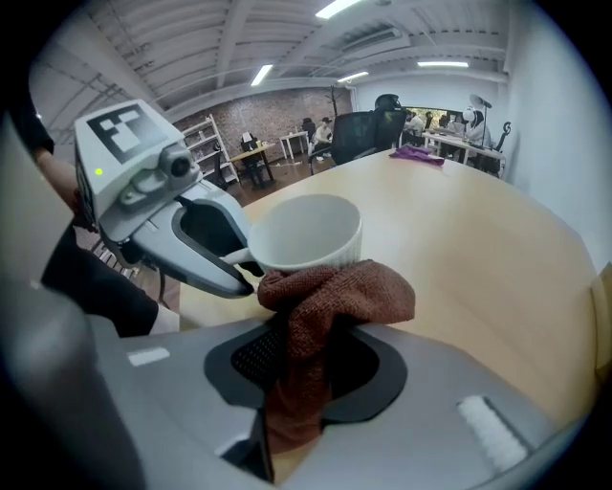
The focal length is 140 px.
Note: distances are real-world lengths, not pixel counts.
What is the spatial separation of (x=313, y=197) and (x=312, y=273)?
7.4 cm

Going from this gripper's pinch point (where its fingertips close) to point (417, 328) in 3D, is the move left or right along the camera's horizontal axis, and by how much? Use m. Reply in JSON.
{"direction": "right", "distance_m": 0.128}

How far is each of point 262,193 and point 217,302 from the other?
2.689m

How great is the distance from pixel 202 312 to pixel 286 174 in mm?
3376

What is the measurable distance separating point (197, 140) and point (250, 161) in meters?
2.060

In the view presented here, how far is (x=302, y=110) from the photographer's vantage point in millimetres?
3753

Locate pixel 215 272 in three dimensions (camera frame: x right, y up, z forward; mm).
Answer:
(-68, -22, 93)

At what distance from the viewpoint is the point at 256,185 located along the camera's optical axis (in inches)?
118.85

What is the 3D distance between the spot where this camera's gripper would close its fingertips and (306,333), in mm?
23

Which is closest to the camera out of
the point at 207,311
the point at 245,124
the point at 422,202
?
the point at 207,311

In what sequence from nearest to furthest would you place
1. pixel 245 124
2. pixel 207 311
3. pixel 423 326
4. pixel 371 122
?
pixel 423 326
pixel 207 311
pixel 371 122
pixel 245 124

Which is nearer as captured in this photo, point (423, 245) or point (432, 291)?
point (432, 291)

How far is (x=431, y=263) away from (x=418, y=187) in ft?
0.852

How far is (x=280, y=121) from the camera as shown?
12.137 feet

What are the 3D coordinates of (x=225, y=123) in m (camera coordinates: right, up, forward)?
(-2.375, 3.344, 3.057)

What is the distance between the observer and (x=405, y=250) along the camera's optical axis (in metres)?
0.200

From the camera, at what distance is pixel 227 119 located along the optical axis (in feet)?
9.882

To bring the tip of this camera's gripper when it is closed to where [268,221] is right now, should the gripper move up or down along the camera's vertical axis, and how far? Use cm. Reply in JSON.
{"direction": "up", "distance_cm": 7.2}

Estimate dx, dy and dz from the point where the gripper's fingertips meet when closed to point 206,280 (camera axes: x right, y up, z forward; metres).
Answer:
(-0.066, 0.025, -0.019)

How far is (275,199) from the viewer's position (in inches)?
15.90

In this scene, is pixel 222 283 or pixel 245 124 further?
pixel 245 124

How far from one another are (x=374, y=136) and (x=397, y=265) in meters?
1.383

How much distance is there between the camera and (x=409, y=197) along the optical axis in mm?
295

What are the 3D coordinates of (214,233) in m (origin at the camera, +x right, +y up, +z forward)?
(-0.102, 0.008, 0.139)

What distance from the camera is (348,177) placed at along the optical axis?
42.2 centimetres

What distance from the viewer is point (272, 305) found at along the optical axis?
93mm
